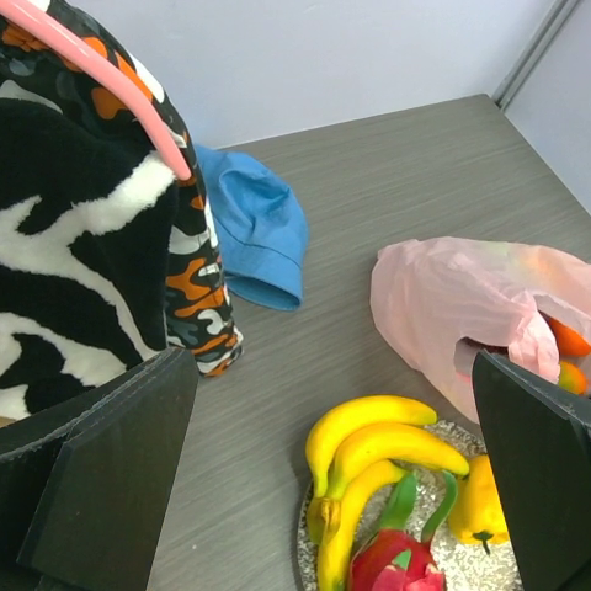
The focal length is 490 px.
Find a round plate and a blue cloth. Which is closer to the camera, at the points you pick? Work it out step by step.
Round plate: at (472, 571), depth ≈ 52.8 cm
Blue cloth: at (256, 209), depth ≈ 68.1 cm
Depths: 52.8 < 68.1
Closer: round plate
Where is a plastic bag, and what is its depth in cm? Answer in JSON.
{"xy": [450, 298], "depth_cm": 44.3}
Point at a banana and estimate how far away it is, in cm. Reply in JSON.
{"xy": [335, 548], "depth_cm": 46.9}
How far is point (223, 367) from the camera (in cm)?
52.9
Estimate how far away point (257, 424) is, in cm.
55.3
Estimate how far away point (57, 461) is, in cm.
7.6
